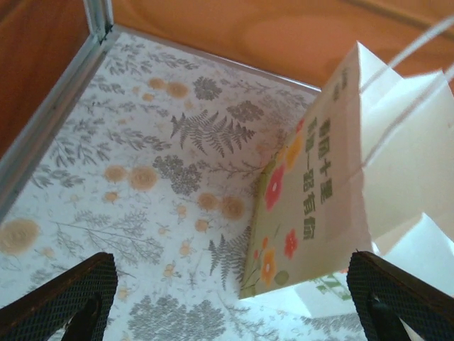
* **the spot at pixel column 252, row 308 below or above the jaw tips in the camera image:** below
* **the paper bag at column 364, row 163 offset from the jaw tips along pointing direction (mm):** 99
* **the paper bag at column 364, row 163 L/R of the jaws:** right
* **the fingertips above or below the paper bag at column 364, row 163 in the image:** below
